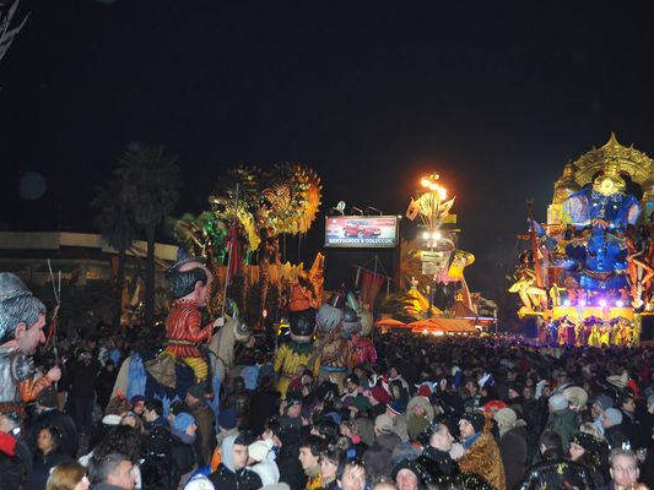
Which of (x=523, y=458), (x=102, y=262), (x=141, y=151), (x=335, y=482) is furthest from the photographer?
(x=102, y=262)

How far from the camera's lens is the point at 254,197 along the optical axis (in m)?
54.9

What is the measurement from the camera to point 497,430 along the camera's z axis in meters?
10.0

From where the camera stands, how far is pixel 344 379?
615 inches

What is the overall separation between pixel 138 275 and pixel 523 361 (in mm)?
33258

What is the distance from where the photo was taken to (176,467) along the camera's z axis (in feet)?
21.7

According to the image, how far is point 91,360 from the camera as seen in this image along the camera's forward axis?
14.8 m

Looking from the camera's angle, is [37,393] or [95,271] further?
[95,271]

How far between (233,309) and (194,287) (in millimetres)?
2744

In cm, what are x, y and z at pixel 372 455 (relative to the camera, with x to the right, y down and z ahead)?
(39, 179, 718)

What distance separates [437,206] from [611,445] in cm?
6446

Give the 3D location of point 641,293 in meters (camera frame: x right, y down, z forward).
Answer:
(17.98, 2.77, 48.22)

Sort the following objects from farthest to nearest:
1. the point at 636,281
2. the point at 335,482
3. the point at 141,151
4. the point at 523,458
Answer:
the point at 636,281 → the point at 141,151 → the point at 523,458 → the point at 335,482

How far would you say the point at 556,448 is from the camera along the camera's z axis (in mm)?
6864

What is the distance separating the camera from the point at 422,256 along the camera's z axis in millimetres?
70771

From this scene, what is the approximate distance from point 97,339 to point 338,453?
1718 centimetres

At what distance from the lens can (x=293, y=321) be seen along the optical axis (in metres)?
15.9

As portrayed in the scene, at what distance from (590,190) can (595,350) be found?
25.8m

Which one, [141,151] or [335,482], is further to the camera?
[141,151]

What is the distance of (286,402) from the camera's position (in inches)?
391

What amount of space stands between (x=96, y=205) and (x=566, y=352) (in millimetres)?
24004

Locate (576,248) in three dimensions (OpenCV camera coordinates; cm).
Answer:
(1509, 19, 5111)
